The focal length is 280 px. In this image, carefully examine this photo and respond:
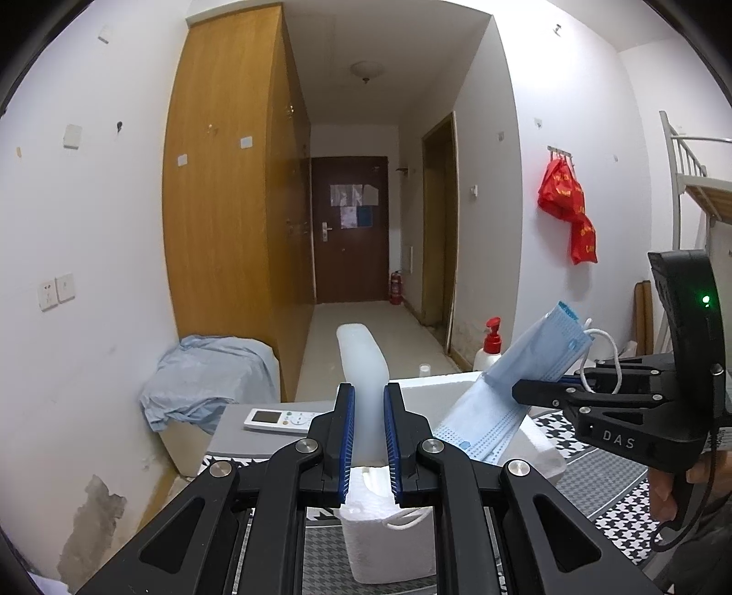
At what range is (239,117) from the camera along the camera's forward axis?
1.008 meters

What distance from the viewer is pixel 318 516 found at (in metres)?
0.290

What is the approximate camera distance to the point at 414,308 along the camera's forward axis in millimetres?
3365

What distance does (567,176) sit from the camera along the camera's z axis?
1072 millimetres

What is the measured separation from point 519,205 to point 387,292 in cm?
284.3

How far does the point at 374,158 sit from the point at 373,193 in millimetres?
507

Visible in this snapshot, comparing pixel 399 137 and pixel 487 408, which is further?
pixel 399 137

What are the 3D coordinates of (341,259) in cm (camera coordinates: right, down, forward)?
(-36.3, -80.6, 380.1)

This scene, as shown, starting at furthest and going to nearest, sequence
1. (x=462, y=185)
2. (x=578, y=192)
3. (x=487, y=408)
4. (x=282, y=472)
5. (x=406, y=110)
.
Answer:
(x=406, y=110) → (x=462, y=185) → (x=578, y=192) → (x=487, y=408) → (x=282, y=472)

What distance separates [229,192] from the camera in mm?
1132

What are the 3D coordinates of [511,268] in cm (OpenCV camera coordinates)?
(79.1, -27.4, 139.8)

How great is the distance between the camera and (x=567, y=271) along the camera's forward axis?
1343mm

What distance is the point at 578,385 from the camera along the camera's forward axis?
0.476ft

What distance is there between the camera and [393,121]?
10.326 ft

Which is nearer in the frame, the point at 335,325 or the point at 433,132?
the point at 433,132

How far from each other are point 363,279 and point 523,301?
108.12 inches

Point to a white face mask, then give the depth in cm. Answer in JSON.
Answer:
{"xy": [492, 389], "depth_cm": 18.9}

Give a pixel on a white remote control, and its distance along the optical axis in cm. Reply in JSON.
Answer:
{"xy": [282, 420], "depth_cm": 45.8}

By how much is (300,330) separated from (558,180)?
2132 mm
